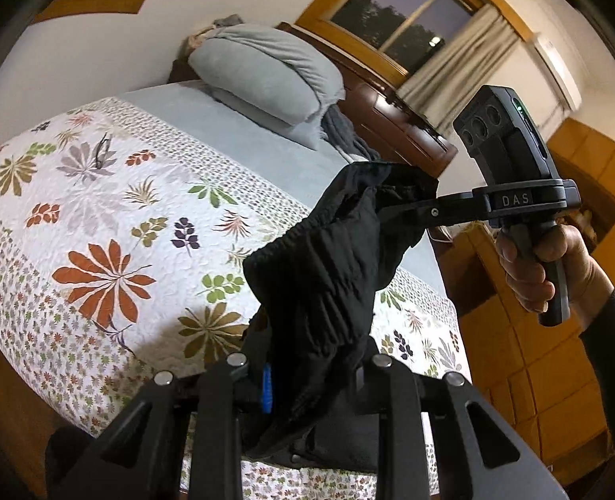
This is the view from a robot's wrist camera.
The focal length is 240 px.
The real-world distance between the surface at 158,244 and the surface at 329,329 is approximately 17 inches.
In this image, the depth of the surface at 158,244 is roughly 16 inches.
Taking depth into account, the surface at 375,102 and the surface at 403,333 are 69 inches apart.
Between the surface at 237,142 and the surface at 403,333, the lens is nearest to the surface at 403,333.
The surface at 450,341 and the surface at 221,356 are 33 inches apart.
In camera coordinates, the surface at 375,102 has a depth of 64 inches.
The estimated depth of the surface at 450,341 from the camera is 31 inches.
